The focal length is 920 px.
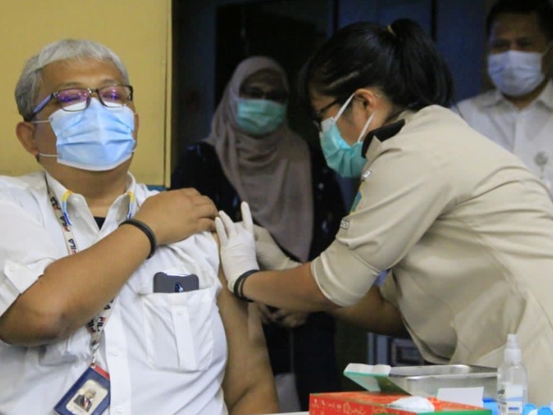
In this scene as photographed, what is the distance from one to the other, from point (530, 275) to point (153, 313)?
0.85 meters

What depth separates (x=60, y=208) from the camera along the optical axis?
7.18ft

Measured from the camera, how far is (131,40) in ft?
9.23

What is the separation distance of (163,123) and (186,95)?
49 cm

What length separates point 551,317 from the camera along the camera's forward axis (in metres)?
2.00

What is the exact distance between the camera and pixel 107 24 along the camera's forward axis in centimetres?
276

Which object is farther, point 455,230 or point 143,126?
point 143,126

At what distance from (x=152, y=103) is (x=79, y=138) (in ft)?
2.22

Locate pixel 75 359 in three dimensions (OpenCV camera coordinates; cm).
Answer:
(-44, 33, 198)

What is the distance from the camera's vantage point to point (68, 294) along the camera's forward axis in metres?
1.90

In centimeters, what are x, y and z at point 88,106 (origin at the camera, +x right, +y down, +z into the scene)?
(-45, -24, 221)

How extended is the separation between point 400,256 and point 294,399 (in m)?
1.33

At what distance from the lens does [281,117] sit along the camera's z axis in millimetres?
3379

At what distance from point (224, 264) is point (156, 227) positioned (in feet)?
0.92

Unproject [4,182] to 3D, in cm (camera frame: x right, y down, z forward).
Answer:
(-65, -6, 218)

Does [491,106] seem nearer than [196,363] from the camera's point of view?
No

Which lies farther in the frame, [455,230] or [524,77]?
[524,77]

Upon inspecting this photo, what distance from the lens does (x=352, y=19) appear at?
3.51m

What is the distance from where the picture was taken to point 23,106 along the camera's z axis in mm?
2300

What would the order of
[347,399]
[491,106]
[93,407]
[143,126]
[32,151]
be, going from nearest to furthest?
[347,399], [93,407], [32,151], [143,126], [491,106]

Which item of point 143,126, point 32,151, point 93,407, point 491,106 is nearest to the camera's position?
point 93,407

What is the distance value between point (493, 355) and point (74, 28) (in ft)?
4.99

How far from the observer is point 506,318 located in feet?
6.70
